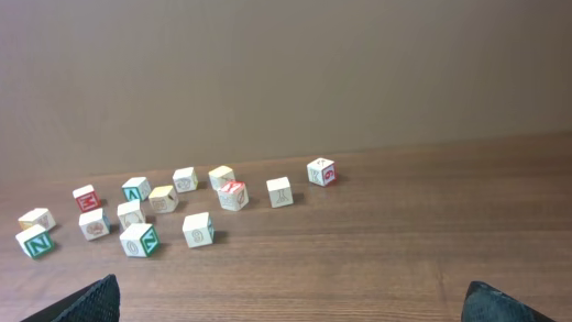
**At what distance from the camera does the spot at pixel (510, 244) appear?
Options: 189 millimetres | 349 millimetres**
349 millimetres

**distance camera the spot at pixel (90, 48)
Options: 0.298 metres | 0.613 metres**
0.613 metres

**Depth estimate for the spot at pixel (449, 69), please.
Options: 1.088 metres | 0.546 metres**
0.546 metres

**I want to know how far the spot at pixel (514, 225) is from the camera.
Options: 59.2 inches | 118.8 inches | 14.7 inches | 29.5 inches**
14.7 inches

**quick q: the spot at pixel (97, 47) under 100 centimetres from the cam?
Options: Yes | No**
Yes

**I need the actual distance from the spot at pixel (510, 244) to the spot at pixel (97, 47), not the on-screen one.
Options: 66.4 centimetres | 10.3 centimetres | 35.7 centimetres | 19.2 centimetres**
66.4 centimetres

